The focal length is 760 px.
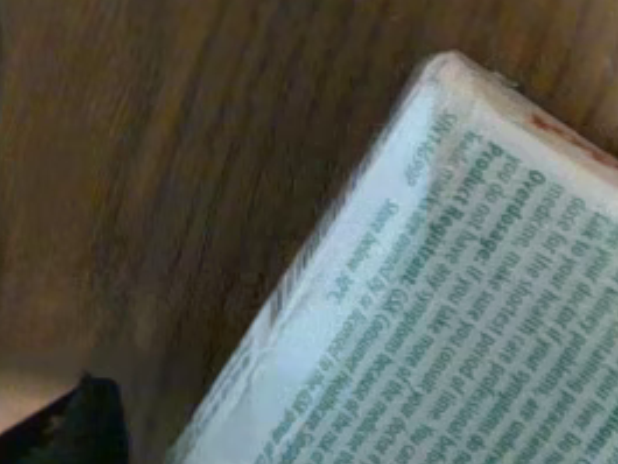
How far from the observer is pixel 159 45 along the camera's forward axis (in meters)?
0.09

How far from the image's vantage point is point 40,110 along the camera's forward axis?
0.10m

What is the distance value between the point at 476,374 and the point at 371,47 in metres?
0.04

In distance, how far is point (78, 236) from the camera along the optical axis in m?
0.11

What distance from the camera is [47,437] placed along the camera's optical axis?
0.283ft

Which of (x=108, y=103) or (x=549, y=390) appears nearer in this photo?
(x=549, y=390)

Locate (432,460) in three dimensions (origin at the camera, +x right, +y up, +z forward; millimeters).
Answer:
(12, -22, 74)

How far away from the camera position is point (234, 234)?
0.10 m

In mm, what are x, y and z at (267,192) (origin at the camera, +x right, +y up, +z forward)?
(-5, 5, 96)

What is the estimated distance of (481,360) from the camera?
0.07 metres

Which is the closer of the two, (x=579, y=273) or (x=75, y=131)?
(x=579, y=273)

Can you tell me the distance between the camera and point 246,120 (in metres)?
0.09

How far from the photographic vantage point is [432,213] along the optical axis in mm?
68

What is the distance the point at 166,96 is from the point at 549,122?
4.7 cm

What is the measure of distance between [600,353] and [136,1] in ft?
0.22

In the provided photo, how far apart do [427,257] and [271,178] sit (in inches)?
1.26

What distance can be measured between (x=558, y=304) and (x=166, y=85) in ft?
0.18

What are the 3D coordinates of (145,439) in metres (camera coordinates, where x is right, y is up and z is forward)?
(-0.022, -0.029, 0.114)

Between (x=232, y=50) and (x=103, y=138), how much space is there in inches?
0.83

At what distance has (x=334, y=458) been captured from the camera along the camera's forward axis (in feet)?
0.25

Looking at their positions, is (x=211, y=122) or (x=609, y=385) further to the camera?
(x=211, y=122)
